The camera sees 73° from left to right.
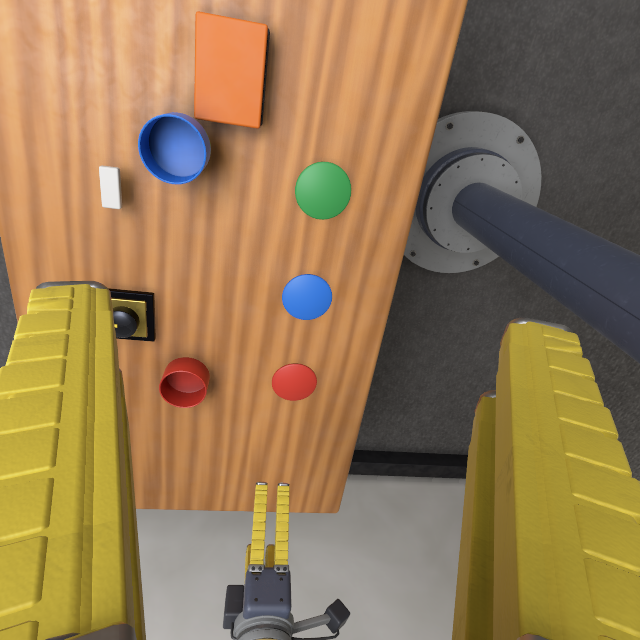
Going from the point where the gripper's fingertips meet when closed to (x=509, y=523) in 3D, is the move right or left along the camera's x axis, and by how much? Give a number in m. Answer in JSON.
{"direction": "right", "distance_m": 0.037}

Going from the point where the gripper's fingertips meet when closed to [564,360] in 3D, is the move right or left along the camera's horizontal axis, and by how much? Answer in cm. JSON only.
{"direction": "right", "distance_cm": 6.9}

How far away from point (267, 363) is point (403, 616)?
1187mm

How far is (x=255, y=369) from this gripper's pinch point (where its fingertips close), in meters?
0.762

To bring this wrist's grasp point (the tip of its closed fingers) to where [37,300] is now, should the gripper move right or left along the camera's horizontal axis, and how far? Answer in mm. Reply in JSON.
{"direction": "left", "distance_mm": 72}

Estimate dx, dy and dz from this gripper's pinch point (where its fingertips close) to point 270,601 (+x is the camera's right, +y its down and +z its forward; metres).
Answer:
(-0.053, 0.308, 0.344)

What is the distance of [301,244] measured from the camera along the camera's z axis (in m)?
0.773

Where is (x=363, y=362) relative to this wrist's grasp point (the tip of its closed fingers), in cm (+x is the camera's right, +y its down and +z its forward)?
(9.5, 7.8, 76.2)

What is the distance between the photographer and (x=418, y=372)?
1.862 metres

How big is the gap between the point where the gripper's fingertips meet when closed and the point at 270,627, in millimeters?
472

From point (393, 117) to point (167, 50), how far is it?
34.8 cm

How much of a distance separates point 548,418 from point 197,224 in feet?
2.360

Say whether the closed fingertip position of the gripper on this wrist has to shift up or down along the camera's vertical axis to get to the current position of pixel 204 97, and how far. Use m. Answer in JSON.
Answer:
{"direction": "up", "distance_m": 0.326}

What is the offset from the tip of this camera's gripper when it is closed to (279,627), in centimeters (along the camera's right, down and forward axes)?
(-4.2, 33.3, 33.8)

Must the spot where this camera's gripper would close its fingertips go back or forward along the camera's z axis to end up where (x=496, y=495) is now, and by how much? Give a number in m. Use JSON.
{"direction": "back", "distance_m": 0.056}

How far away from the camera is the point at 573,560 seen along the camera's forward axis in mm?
66

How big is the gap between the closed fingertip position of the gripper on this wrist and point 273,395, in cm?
80.2

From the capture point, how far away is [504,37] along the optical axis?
50.88 inches

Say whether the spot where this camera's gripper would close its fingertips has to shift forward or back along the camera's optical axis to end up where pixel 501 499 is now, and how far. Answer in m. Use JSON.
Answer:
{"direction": "back", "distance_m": 0.061}

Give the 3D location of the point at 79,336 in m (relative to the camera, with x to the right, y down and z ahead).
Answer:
(-0.057, 0.004, 0.103)
